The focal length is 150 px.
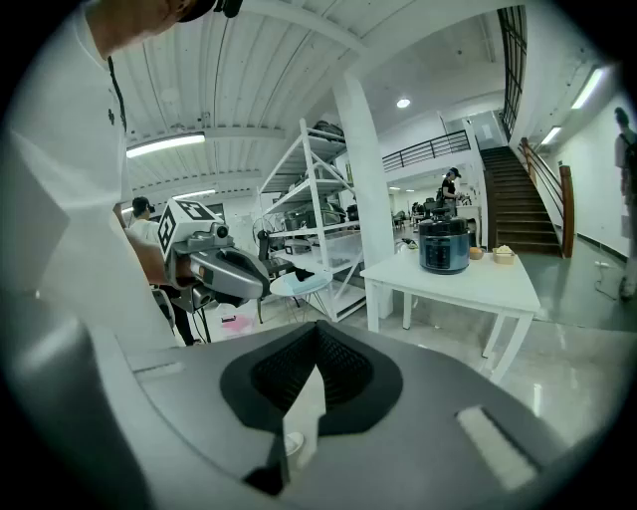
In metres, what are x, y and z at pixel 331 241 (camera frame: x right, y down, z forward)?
(0.123, -0.085, 1.493)

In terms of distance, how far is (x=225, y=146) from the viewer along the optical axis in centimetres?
236.5

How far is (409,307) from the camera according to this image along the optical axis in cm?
117.0

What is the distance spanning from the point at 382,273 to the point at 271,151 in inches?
144.75

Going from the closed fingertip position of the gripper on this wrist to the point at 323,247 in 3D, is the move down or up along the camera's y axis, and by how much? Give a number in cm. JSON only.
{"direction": "up", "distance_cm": 7.5}

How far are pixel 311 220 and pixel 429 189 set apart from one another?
855.3cm

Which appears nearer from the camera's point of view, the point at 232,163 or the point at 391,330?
the point at 391,330

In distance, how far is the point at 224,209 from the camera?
15.792 feet

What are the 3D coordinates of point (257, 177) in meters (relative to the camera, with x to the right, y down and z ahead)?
(-1.848, -2.142, 4.029)

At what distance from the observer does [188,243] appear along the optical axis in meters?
0.158

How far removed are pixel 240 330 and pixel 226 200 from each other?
16.223ft

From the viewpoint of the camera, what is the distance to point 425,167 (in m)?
5.241

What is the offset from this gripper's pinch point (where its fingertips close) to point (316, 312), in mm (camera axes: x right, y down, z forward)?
(-39, 737, 1720)

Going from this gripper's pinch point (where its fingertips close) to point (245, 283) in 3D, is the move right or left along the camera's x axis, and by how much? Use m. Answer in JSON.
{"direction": "left", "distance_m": 0.069}

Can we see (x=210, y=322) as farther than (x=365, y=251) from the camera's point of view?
Yes

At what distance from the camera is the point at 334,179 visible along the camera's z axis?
4.679ft

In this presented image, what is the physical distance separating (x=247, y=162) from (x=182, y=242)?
4.238 metres

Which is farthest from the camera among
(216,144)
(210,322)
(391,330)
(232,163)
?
(232,163)

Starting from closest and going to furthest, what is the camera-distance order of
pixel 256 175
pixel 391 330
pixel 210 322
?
pixel 391 330 → pixel 210 322 → pixel 256 175

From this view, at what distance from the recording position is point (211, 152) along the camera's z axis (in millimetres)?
2380

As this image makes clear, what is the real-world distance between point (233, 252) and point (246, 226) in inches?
213.17

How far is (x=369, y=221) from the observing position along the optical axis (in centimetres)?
136.7

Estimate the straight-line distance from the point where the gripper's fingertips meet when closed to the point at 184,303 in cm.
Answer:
20.1

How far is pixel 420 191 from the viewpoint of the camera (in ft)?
23.632

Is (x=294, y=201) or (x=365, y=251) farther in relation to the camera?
(x=294, y=201)

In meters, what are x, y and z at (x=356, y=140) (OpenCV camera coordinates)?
(0.356, -1.044, 1.236)

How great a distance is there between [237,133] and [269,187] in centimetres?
107.1
